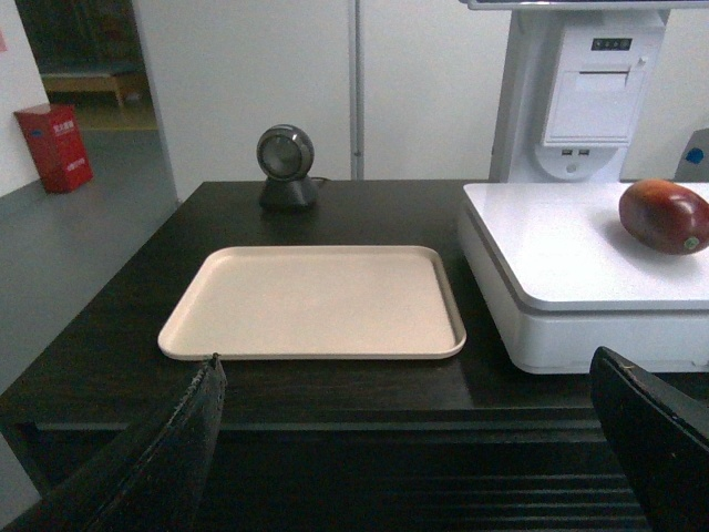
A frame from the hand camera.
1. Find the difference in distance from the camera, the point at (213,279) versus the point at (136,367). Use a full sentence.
From the viewpoint, the point at (213,279) is farther than the point at (136,367) by approximately 13.0 cm.
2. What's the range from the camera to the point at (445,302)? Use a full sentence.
Measured from the camera, the point at (445,302) is 50.0 cm away.
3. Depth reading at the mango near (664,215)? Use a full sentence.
From where the picture was taken, the mango near (664,215) is about 38.8 cm away.
